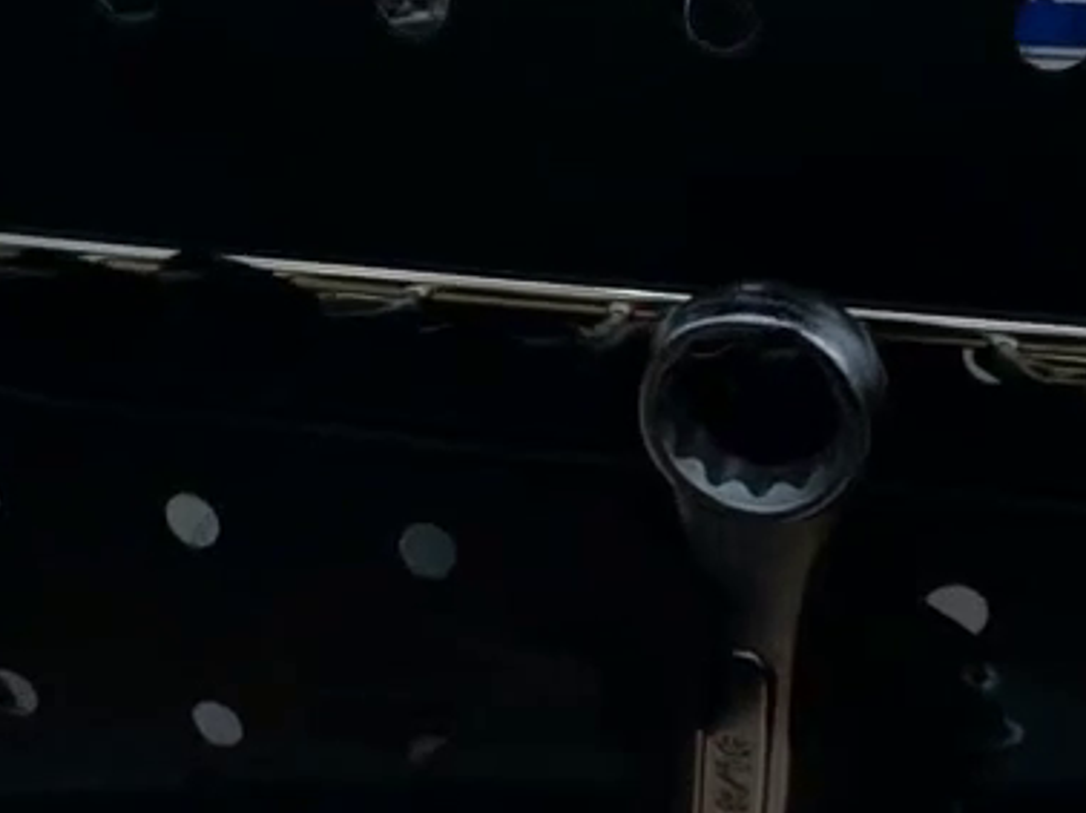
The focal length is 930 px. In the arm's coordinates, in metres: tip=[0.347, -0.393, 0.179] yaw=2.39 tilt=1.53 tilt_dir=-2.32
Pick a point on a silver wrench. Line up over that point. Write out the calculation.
Silver wrench: at (748, 501)
Spot straight below the gripper: (736, 558)
Offset right in the image ≈ 0.000 m
Offset up in the image ≈ -0.010 m (as if seen from straight overhead; perspective puts the point's pixel above the landing spot)
Image right, in the arm's axes = (cos(yaw), sin(yaw)) = (cos(2.39), sin(2.39)) = (-0.731, 0.683)
Image up, in the arm's axes = (-sin(yaw), cos(yaw)) = (-0.683, -0.731)
Move = offset right × image right + offset up × image up = 0.000 × (-0.731, 0.683) + (-0.010) × (-0.683, -0.731) = (0.007, 0.007) m
Goal = tip + move = (0.347, -0.393) + (0.007, 0.007) = (0.354, -0.386) m
Length of the move = √(0.007² + 0.007²) = 0.010 m
Lined up to begin with (within 0.02 m)? 0.010 < 0.02, so yes
